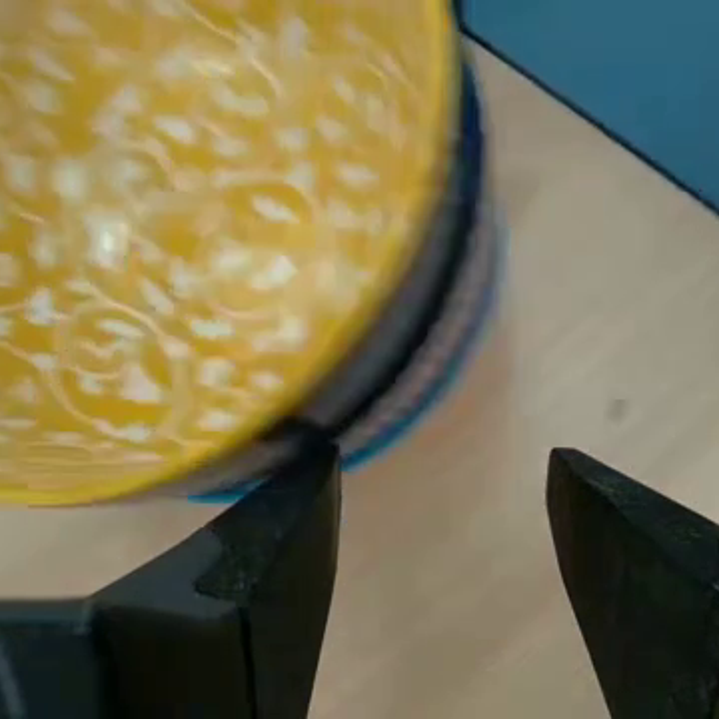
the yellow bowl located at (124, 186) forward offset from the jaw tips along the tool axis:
5 centimetres.
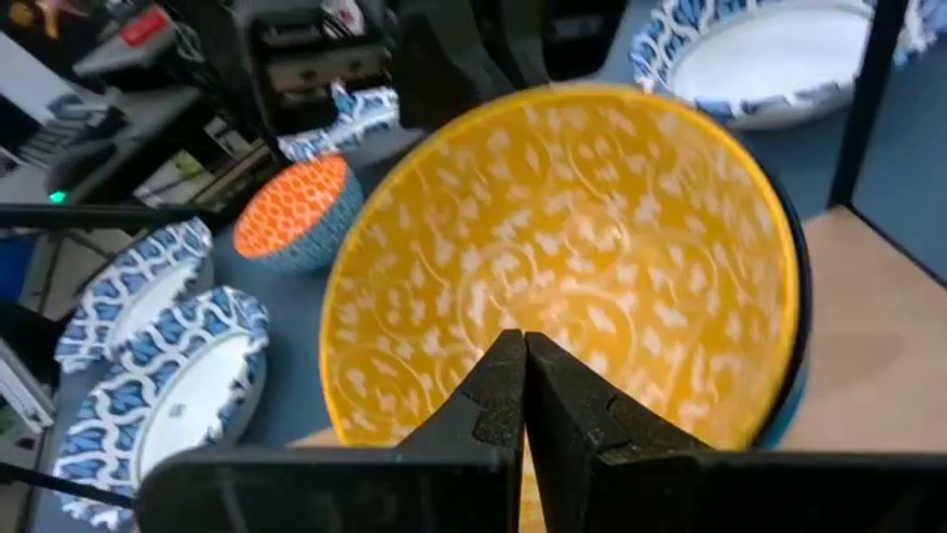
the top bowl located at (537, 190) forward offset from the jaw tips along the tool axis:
6 centimetres.
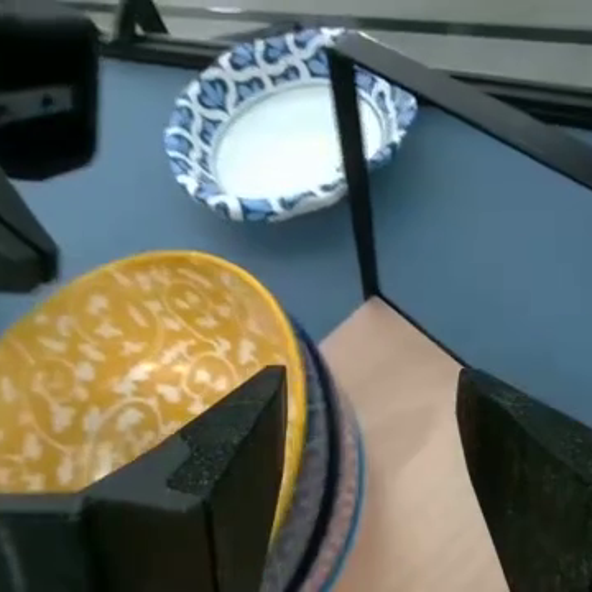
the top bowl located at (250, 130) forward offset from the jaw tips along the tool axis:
34 centimetres.
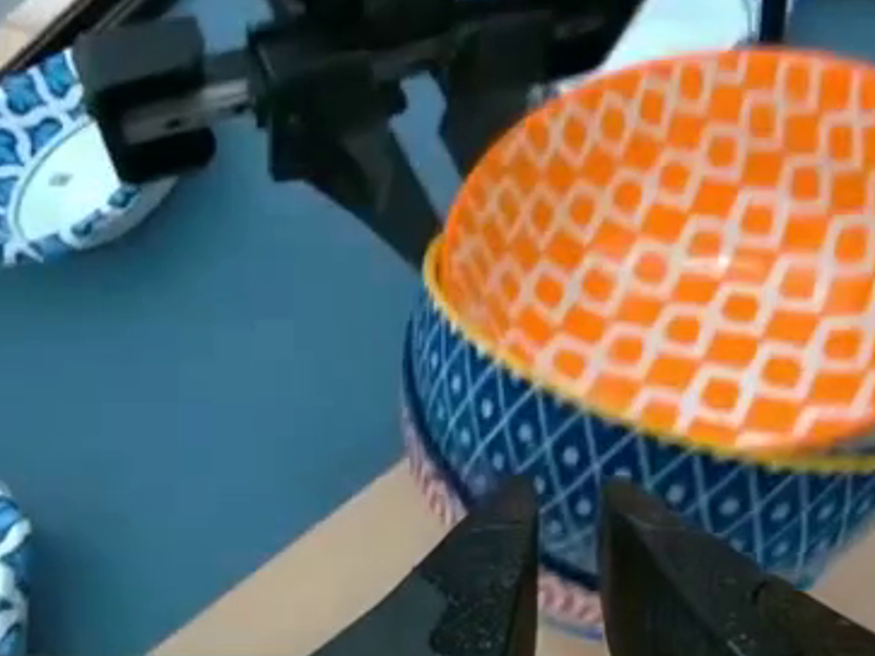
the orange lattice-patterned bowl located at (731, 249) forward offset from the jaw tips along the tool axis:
9 centimetres.
